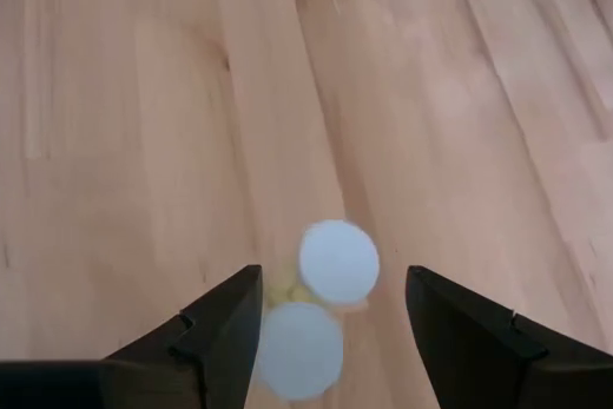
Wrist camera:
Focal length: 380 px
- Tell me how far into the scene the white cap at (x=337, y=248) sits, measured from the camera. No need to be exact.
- Approx. 12cm.
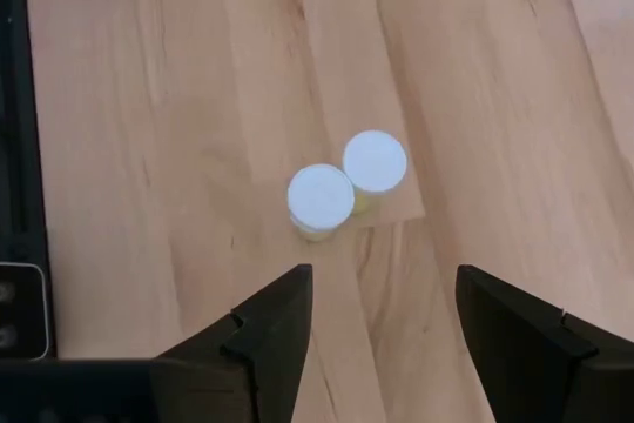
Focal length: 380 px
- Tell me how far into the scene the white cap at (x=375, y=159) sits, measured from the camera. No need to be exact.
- Approx. 16cm.
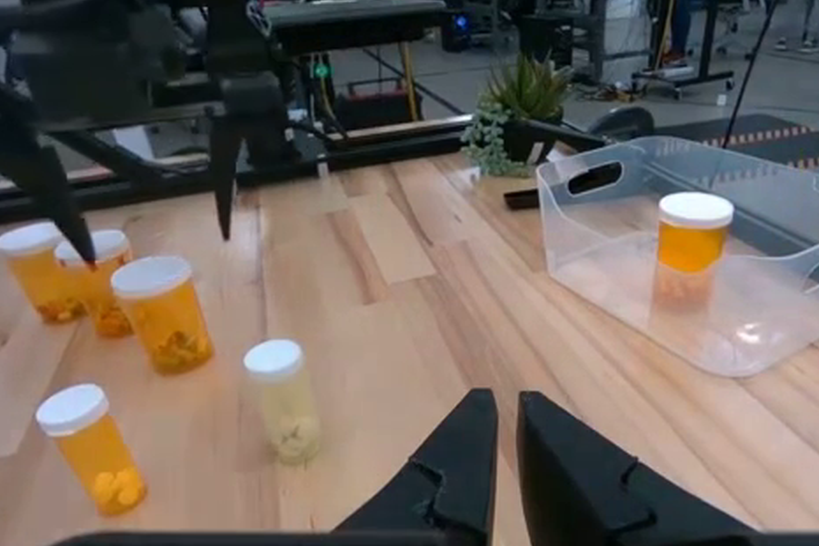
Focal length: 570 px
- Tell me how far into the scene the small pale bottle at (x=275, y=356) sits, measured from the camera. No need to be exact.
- Approx. 28cm.
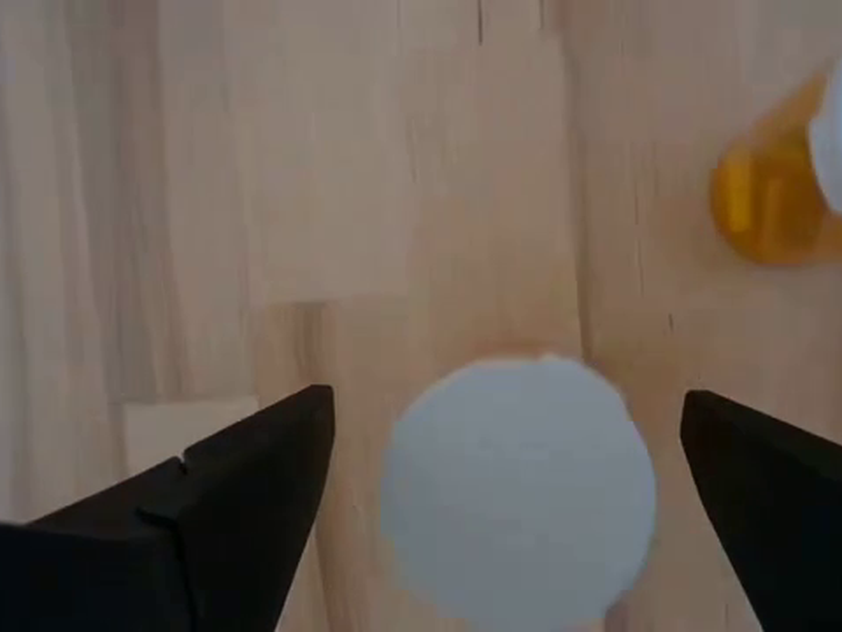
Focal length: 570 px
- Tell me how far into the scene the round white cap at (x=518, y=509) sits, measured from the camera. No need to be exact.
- Approx. 9cm.
